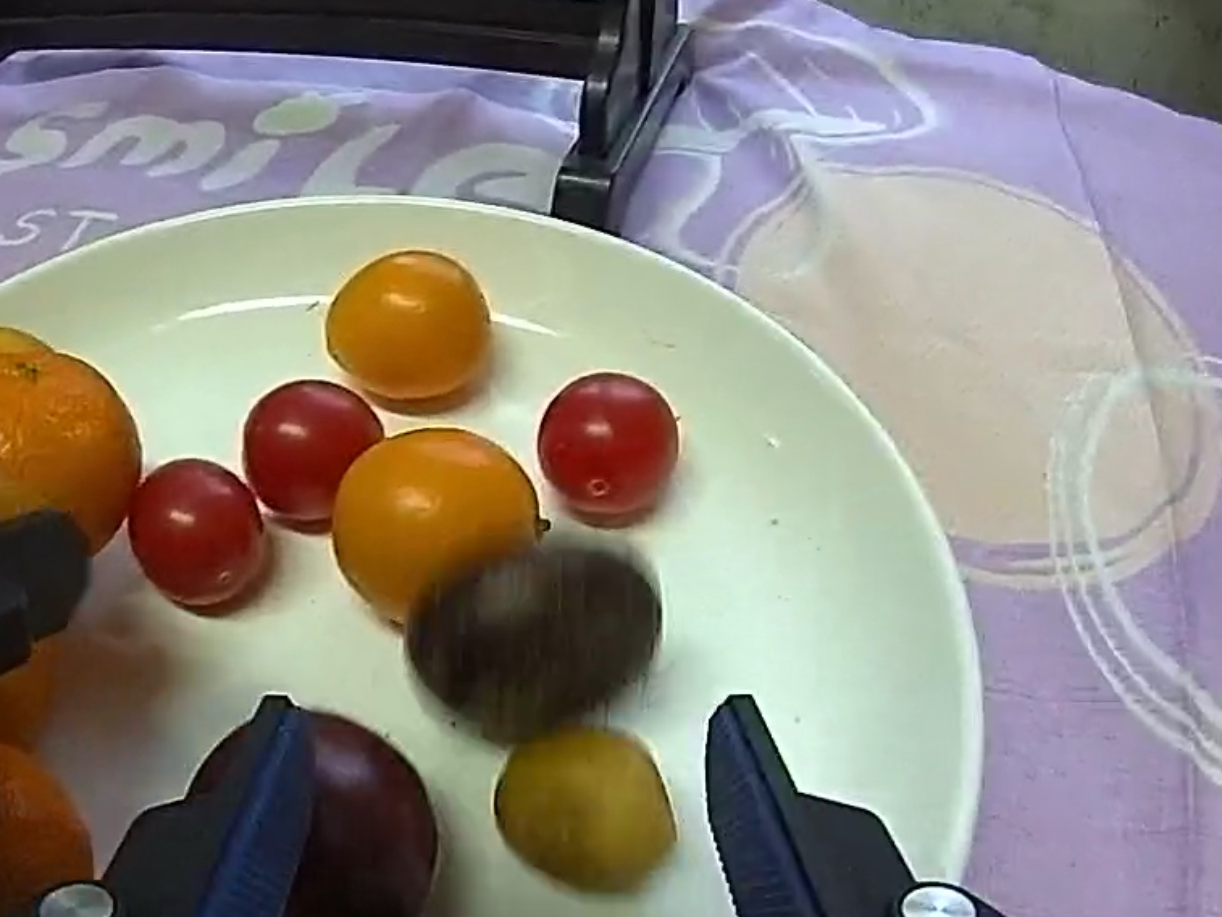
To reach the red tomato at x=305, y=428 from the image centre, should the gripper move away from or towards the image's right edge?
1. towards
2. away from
2. away from

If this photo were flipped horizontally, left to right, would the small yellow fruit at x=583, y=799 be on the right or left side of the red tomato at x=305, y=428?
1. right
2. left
2. left

